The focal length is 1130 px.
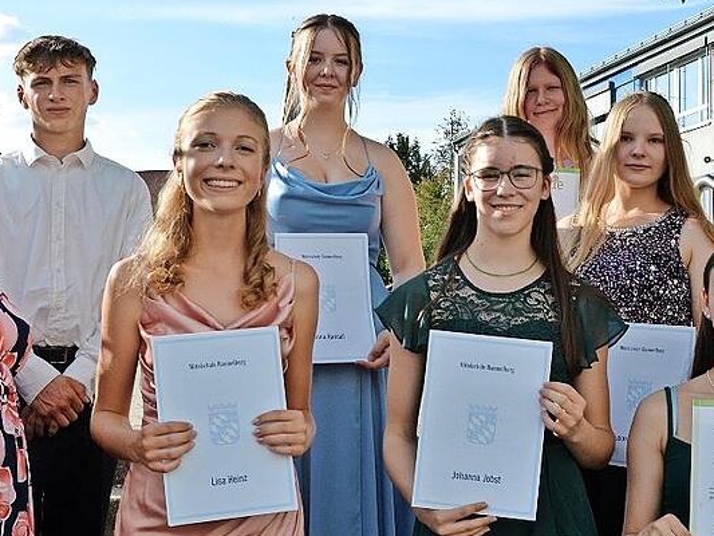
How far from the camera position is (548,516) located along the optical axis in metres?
3.00

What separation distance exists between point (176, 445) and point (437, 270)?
2.87ft

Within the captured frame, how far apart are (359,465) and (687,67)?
3412cm

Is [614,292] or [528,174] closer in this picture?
[528,174]

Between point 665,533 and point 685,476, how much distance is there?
21 cm

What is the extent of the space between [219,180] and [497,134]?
80 cm

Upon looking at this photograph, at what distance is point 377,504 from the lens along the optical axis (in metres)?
4.15

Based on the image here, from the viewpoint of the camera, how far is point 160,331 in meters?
3.15

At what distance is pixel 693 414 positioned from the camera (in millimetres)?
2926

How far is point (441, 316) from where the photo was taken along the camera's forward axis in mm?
3099

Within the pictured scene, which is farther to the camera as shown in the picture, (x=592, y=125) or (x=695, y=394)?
(x=592, y=125)

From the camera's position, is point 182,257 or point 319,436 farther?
point 319,436

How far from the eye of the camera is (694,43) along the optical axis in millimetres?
35196

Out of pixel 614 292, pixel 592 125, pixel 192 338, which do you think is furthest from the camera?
pixel 592 125

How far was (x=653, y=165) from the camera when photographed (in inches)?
151

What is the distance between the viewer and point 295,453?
3.02m

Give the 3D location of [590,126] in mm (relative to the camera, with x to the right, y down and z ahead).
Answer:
(949, -575, 4593)

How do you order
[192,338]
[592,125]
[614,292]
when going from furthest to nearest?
1. [592,125]
2. [614,292]
3. [192,338]

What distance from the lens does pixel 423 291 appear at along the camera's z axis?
315 cm

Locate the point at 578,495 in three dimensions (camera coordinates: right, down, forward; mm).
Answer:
(598, 614, 3046)

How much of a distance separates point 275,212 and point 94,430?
1225mm

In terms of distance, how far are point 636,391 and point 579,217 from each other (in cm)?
75

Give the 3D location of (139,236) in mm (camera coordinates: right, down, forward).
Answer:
(-806, -117, 4209)
